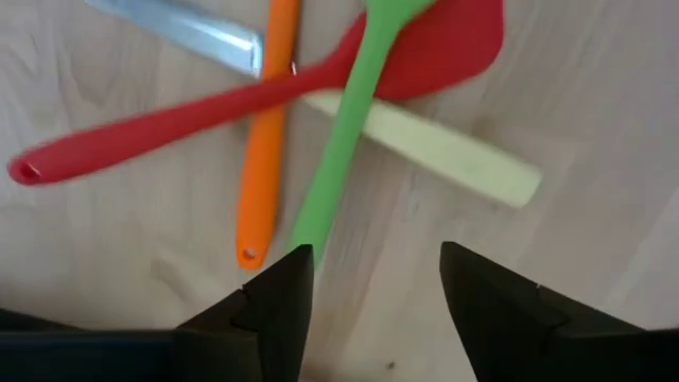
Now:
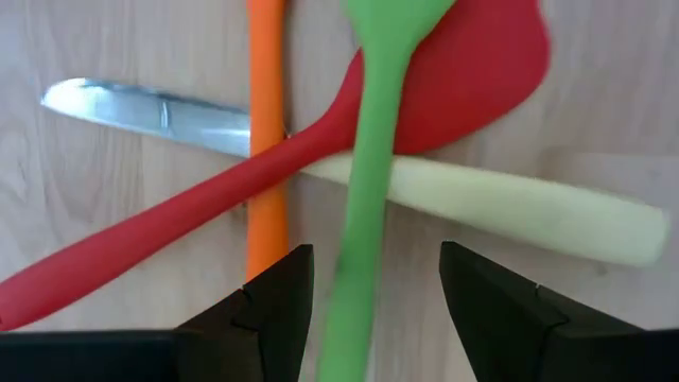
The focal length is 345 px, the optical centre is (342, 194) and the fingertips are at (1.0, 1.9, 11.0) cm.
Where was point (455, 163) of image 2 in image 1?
[416, 114]
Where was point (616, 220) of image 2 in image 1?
[511, 173]
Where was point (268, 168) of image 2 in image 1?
[272, 93]
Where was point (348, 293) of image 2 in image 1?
[319, 197]
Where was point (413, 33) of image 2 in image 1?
[407, 15]
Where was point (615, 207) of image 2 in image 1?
[509, 165]
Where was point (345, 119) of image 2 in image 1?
[340, 67]
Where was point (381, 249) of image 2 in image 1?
[349, 171]
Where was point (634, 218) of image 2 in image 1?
[522, 174]
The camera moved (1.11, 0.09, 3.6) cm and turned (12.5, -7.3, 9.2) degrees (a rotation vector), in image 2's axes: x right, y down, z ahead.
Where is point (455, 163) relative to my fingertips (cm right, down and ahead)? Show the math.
In image 1: (416, 114)
Lens distortion: small, but the parallax is too slight for a reliable depth
Depth ≈ 11.1 cm
Right of the camera = (x - centre x) · depth / focal length = (455 - 342) · 11.1 / 345 = 3.6 cm
Down from the camera = (y - centre y) · depth / focal length = (163 - 194) · 11.1 / 345 = -1.0 cm
From the fingertips = (right, down, depth) - fingertips = (3.6, -1.0, 11.1) - (1.0, 1.9, 11.0) = (2.6, -2.9, 0.1) cm
If I closed now, would that point be between the fingertips? no
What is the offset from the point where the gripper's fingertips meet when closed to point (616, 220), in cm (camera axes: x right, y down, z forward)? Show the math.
In image 1: (511, 173)
Lens distortion: small
Corrected for the turn = (511, 173) rotated by (-12.5, 7.3, -9.2) degrees = (570, 217)
Parallax in x = 570 - 616 = -46 px
Pixels from centre = 570 - 342 = 228 px
Depth = (focal length · move right - pixels from centre · move ahead) / parallax = (345 · 1.11 - 228 · 3.6) / (-46) = (382.95 - 820.8) / (-46) = -437.85 / (-46) = 9.5 cm
Right of the camera = (x - centre x) · depth / focal length = (616 - 342) · 9.5 / 345 = 7.5 cm
Down from the camera = (y - centre y) · depth / focal length = (220 - 194) · 9.5 / 345 = 0.7 cm
From the fingertips = (right, down, depth) - fingertips = (7.5, 0.7, 9.5) - (1.0, 1.9, 11.0) = (6.5, -1.2, -1.5) cm
If I closed now, would that point be between the fingertips? no
